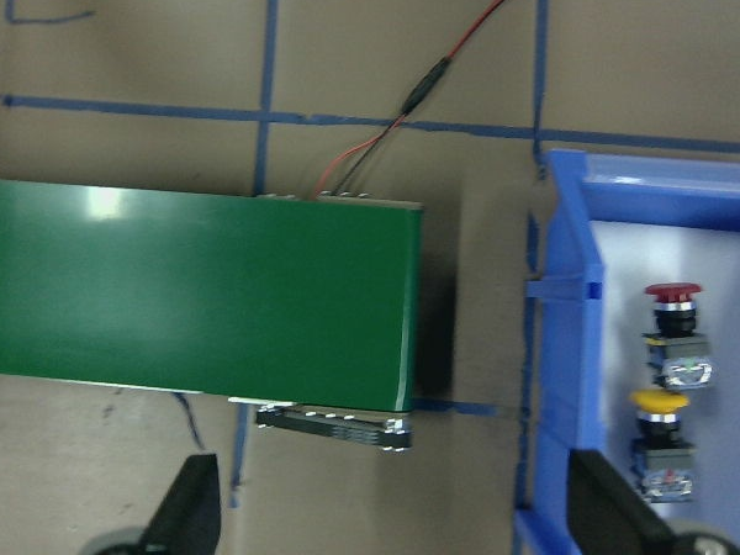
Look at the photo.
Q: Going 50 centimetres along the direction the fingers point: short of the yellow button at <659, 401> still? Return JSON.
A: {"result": false}
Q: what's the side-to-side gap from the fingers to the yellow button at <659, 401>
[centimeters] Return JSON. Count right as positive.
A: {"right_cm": 21.7}
